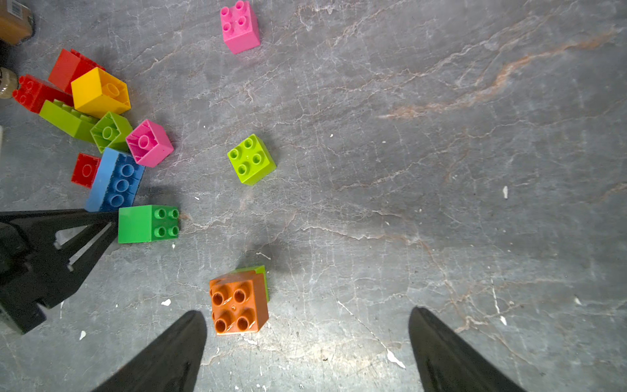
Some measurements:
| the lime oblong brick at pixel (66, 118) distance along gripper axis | 0.182 m |
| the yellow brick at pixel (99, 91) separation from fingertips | 0.300 m |
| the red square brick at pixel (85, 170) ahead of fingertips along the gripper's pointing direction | 0.161 m |
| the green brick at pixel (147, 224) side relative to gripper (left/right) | Left |
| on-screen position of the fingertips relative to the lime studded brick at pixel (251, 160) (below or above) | Below |
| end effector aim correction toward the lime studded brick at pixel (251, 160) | 0.052 m left and 0.026 m up |
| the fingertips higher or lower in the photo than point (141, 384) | Higher |
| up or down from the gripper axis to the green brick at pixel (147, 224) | Down |
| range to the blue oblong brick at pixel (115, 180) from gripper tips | 0.239 m |
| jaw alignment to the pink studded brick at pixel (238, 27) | 0.069 m left and 0.129 m up |
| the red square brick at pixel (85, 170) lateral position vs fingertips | 0.244 m left |
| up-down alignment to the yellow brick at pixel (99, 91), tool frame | 0.076 m up |
